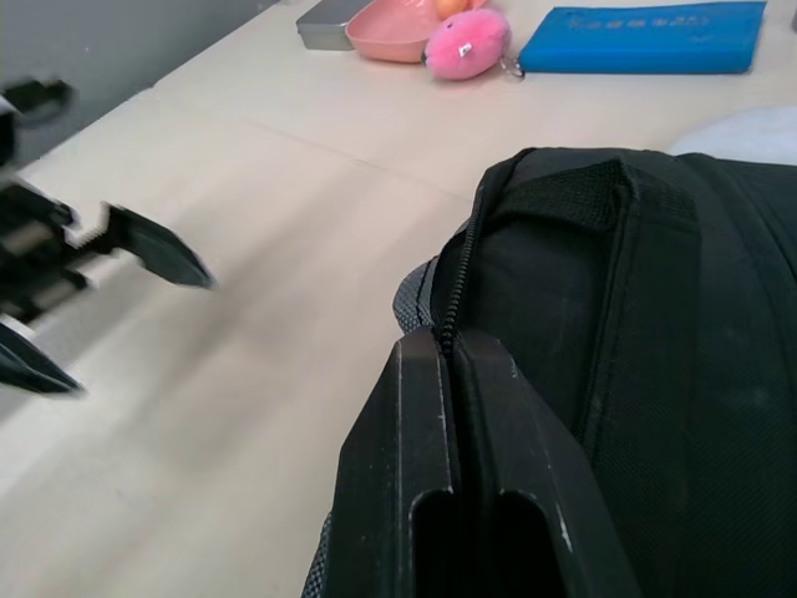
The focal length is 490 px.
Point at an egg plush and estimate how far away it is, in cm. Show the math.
Pixel: (468, 42)
Edges: (426, 64), (508, 23)
Size in pixels = sqrt((508 - 426)^2 + (64 - 23)^2) = 92 px
Actual size: about 7.7 cm
Distance from the camera = focal length * actual size / size in pixels = 490 * 7.7 / 92 = 41.0 cm
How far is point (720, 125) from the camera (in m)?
0.322
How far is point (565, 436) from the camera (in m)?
0.064
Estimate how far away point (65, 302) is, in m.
0.265
